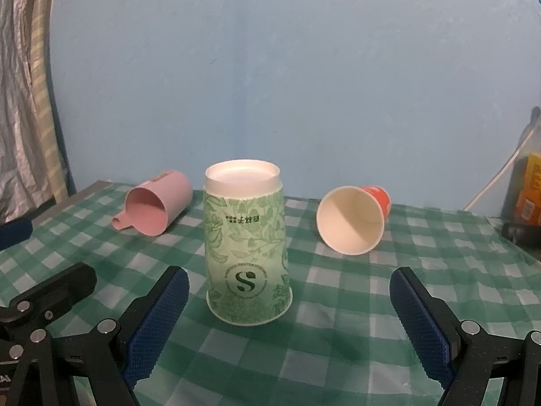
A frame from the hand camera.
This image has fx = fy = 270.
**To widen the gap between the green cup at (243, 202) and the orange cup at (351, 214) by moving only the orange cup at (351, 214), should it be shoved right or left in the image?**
Right.

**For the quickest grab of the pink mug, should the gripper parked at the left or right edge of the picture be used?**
Left.

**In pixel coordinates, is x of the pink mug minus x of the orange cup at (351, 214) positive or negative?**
Negative.

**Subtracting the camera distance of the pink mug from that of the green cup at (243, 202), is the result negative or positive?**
Negative.

